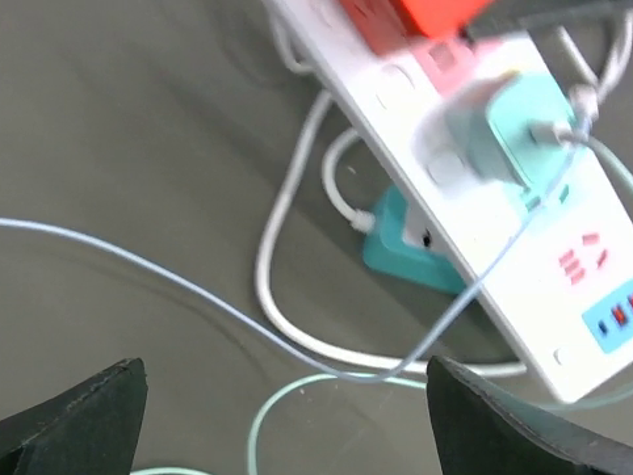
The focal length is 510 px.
How deep is the plug @ column 491, row 123 relative to the fingertips, in the gripper's pointing direction? No need to be exact.
9 cm.

For the next grasp on the plug @ column 491, row 123, shift left or shift right?
Right.

